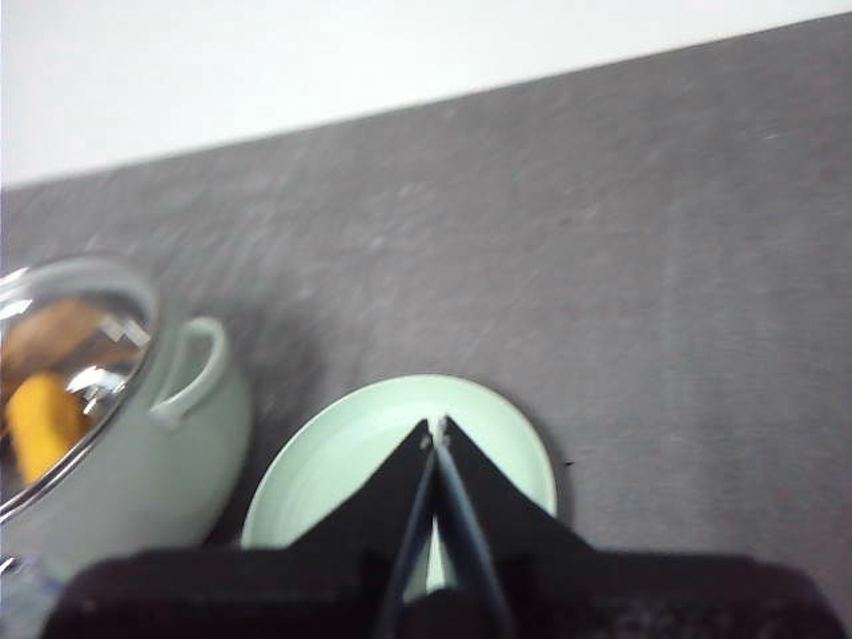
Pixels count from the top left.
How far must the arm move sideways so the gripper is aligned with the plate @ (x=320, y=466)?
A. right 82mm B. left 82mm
B. left 82mm
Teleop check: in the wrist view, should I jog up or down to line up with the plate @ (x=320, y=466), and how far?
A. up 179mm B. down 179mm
B. down 179mm
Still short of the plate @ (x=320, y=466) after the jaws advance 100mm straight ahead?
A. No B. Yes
B. Yes
